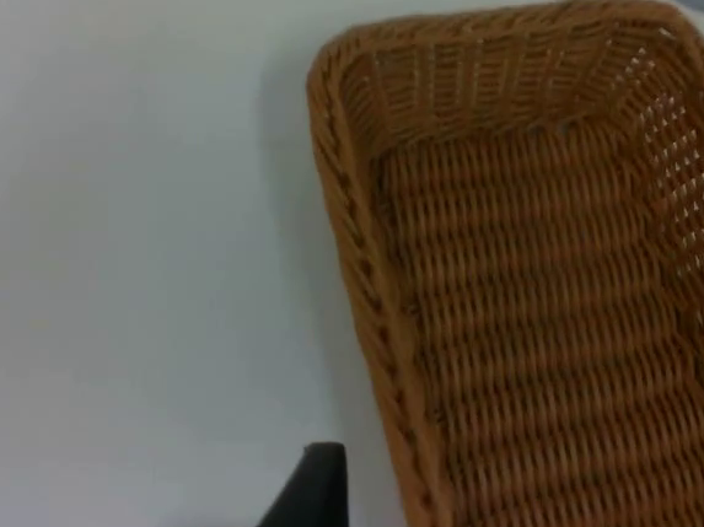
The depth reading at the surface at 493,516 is 318 millimeters.
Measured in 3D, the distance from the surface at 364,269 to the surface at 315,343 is 62 millimeters.
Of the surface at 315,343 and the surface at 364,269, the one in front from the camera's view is the surface at 364,269.
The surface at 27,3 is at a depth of 366 millimeters.
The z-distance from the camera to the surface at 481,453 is 327 millimeters.
